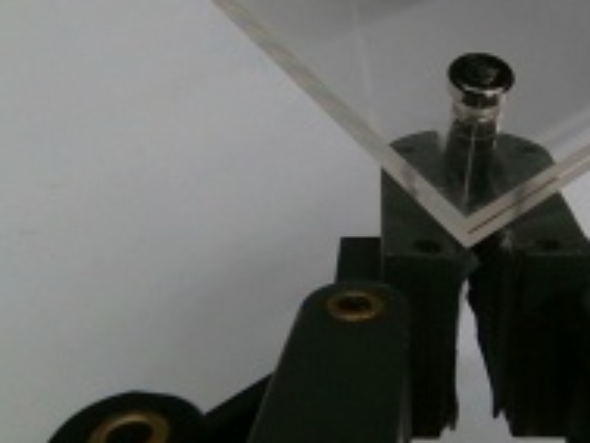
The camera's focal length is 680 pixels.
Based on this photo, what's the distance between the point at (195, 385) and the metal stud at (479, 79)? roughly 3.3 in
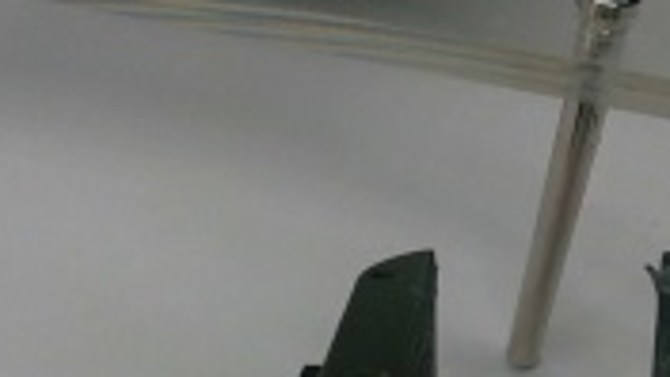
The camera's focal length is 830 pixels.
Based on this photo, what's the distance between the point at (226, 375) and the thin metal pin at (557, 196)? roughly 2.7 in
